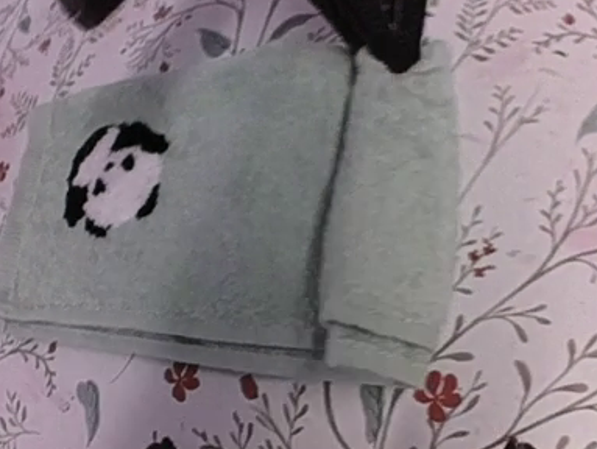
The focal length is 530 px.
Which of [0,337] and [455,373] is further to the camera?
[0,337]

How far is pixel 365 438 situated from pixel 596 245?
0.323 ft

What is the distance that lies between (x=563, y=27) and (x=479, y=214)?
9.3 cm

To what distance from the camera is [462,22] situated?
0.212 meters

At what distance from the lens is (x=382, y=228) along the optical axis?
0.154 meters

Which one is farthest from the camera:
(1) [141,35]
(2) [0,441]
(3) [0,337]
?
(1) [141,35]

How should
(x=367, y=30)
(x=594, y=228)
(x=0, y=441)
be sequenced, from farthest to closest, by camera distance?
(x=0, y=441) > (x=367, y=30) > (x=594, y=228)

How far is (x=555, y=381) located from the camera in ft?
0.475

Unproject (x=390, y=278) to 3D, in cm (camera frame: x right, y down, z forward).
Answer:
(2.6, 1.5, 14.9)

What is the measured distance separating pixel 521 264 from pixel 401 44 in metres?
0.092

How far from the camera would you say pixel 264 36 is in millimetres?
254

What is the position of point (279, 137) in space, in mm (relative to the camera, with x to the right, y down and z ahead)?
(-7, -33, 202)

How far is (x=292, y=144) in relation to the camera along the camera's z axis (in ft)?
0.654

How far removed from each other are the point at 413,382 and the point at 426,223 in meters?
0.048

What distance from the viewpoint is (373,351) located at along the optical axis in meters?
0.142

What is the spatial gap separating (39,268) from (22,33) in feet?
0.802

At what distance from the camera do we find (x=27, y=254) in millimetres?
242

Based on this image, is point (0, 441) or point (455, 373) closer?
point (455, 373)

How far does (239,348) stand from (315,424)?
0.038m

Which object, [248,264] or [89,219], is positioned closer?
[248,264]

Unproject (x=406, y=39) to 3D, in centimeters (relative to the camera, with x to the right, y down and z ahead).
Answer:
(4.0, -7.0, 19.0)

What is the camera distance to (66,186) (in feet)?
0.789

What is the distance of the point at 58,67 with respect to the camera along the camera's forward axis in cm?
32.4
